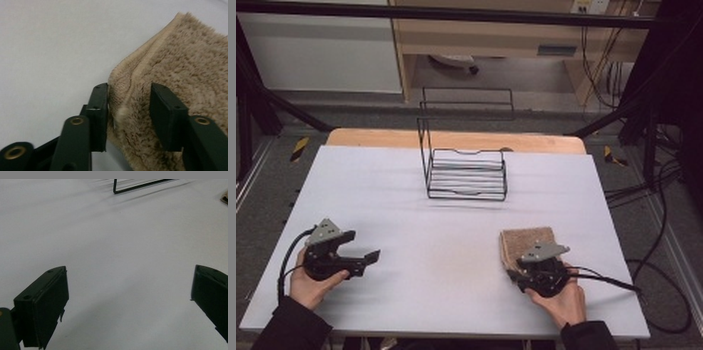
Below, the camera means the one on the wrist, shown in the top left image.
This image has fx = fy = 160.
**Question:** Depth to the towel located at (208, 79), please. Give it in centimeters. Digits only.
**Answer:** 10.9

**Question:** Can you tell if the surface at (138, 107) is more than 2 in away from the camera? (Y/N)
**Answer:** Y.

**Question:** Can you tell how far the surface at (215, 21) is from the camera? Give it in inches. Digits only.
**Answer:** 6.3

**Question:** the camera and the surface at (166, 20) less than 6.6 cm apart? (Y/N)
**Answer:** N.

